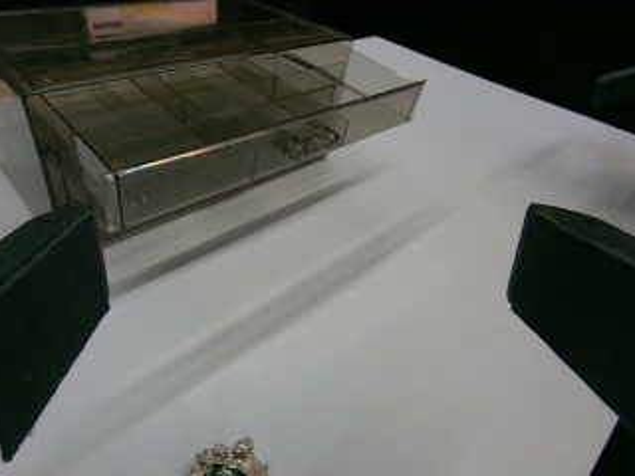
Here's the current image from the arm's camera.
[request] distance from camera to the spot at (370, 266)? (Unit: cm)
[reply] 29.5 centimeters
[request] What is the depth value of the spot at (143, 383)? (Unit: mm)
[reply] 201 millimeters
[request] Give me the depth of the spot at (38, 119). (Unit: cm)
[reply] 19.0 centimeters
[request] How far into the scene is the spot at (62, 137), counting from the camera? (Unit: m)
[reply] 0.187 meters
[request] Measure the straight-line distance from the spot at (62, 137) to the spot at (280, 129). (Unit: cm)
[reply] 10.3 centimeters
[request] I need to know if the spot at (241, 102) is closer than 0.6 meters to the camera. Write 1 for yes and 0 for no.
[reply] 1
